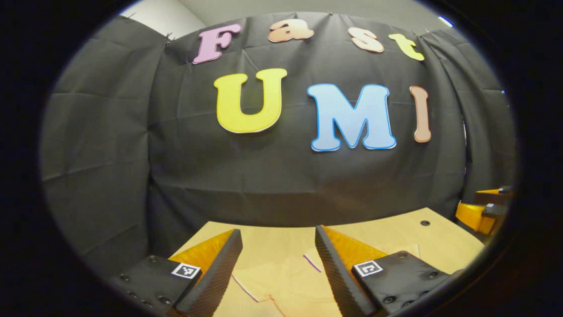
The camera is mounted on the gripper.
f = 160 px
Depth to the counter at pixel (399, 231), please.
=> About 490 mm from the camera.
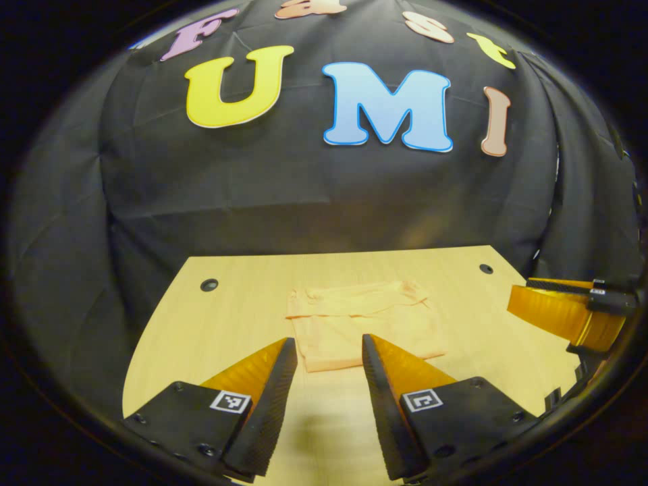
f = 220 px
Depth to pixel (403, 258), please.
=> About 722 mm from the camera.
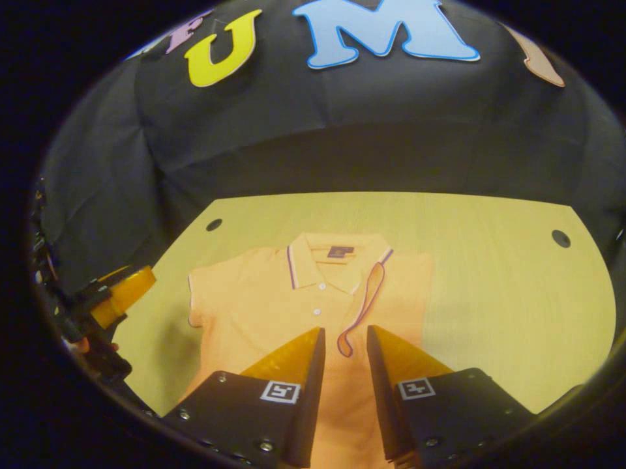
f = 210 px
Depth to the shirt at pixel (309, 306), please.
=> About 281 mm from the camera.
